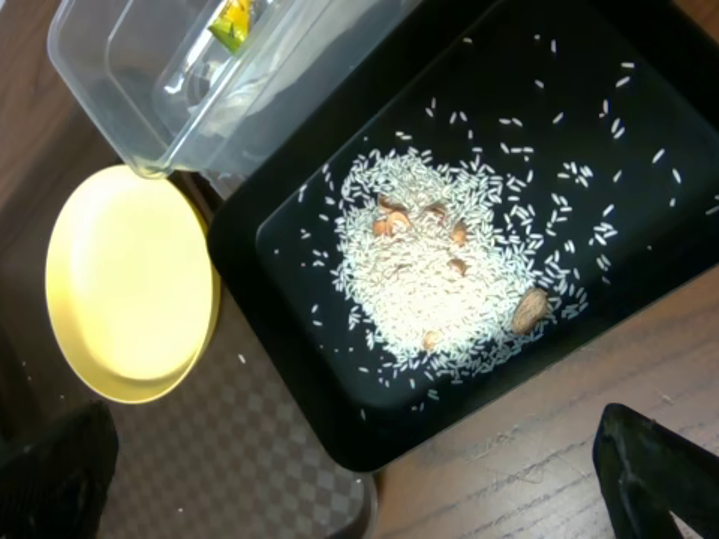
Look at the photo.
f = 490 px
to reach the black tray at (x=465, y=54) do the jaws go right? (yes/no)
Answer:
yes
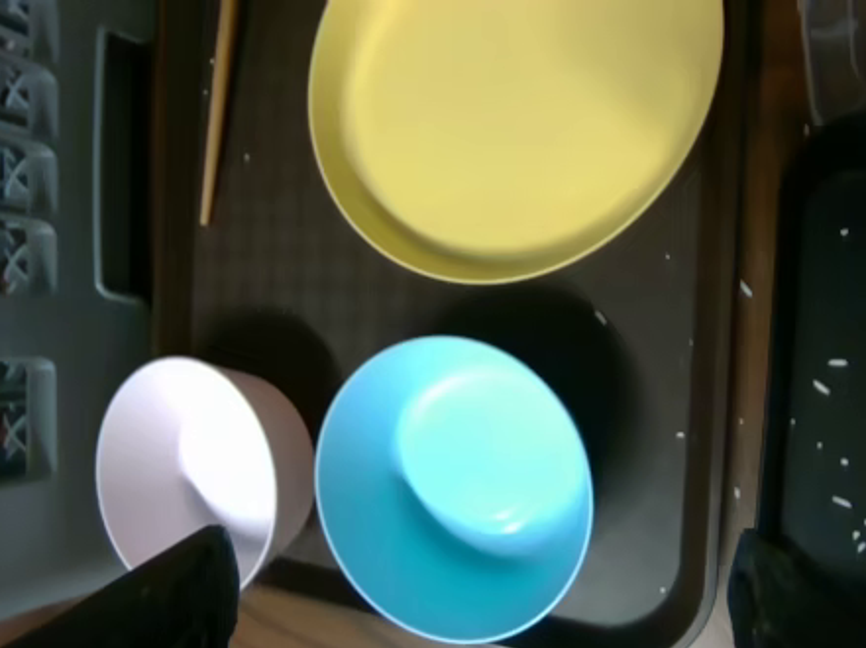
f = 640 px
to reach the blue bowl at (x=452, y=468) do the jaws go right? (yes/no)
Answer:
no
